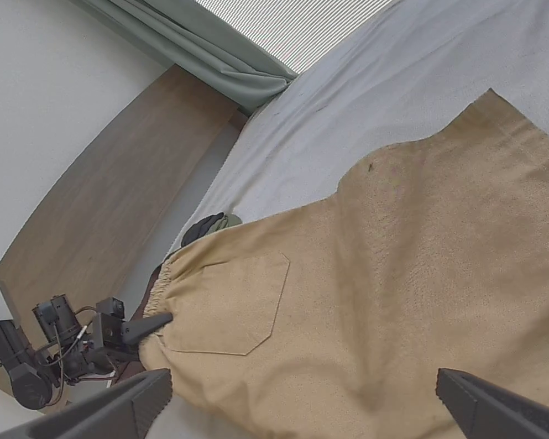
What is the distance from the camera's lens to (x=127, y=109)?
3.632 ft

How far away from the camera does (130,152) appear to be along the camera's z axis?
1.063m

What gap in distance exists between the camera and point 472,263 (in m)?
0.147

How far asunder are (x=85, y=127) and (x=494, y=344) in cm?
132.1

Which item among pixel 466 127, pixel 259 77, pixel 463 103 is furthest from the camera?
pixel 259 77

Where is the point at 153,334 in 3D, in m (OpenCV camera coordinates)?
(-0.132, 0.122, 0.285)

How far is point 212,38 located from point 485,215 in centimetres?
131.2

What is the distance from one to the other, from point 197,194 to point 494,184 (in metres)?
1.113

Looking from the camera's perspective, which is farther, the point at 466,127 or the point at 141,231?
the point at 141,231

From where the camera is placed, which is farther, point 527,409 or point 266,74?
point 266,74

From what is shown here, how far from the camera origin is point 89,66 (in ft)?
3.540

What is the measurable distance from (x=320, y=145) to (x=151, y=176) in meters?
0.822

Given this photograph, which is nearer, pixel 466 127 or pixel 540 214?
pixel 540 214

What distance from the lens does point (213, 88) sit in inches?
54.05

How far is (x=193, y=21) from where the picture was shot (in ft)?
3.525

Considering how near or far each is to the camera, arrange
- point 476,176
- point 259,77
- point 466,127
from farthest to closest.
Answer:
1. point 259,77
2. point 466,127
3. point 476,176

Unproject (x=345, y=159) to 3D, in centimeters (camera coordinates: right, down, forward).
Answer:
(9.5, -8.2, 37.8)

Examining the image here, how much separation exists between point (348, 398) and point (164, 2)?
56.86 inches

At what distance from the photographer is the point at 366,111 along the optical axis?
413 millimetres

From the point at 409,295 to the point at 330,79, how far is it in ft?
2.261

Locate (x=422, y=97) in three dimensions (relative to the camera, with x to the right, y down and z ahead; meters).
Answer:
(0.180, -0.153, 0.310)

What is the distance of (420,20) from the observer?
475 millimetres

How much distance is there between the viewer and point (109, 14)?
1.055 metres
